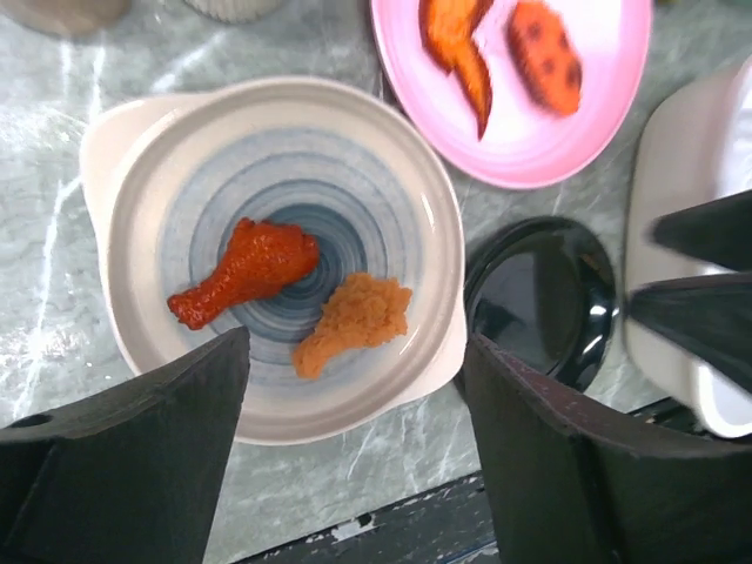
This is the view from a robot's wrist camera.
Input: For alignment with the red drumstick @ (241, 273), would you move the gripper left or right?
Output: I'd say left.
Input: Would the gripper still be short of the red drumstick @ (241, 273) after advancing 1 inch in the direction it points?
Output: yes
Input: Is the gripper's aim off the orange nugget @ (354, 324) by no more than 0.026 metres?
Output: no
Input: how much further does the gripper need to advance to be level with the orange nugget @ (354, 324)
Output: The orange nugget @ (354, 324): 0.049 metres.
